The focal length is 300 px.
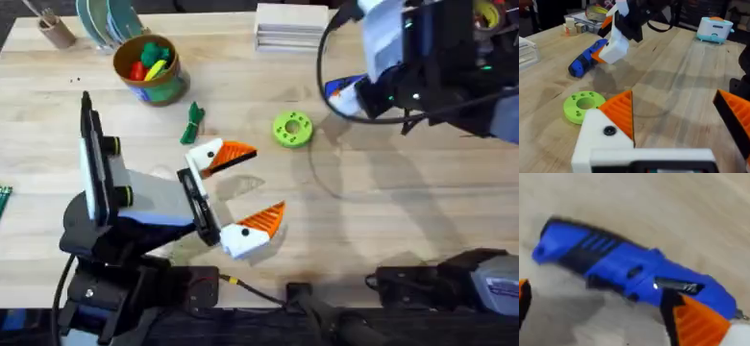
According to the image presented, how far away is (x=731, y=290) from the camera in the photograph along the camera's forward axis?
356 millimetres

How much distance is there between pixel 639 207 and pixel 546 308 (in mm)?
143

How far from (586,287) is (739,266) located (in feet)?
0.602

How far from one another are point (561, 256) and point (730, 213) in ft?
0.707

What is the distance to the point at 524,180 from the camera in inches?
10.99

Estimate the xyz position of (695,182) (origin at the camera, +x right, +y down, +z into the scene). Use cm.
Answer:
(6.7, -8.7, 36.0)

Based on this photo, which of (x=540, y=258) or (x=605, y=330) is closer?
(x=540, y=258)

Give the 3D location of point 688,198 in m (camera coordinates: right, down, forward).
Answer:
(0.058, -0.068, 0.353)

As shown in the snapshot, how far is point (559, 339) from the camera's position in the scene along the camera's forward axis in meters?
0.271

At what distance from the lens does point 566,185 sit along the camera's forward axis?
0.296m

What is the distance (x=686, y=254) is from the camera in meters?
0.341

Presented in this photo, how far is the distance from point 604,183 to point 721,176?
14.6cm

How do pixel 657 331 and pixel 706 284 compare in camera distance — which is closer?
pixel 706 284

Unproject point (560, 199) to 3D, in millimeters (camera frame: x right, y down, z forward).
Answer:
(-72, -59, 292)

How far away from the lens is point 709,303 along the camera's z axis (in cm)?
28.9

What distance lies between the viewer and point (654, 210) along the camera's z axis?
0.333 meters

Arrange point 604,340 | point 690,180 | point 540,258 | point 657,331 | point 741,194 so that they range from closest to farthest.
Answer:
point 540,258 → point 604,340 → point 657,331 → point 690,180 → point 741,194

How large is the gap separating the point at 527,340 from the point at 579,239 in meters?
0.104

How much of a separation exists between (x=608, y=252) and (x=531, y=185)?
102 mm

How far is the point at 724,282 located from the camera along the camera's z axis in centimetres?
35.4

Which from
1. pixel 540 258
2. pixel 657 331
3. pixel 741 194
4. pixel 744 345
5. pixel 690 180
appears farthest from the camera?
pixel 741 194

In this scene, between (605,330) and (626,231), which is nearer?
(605,330)

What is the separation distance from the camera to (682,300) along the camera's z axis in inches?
8.09
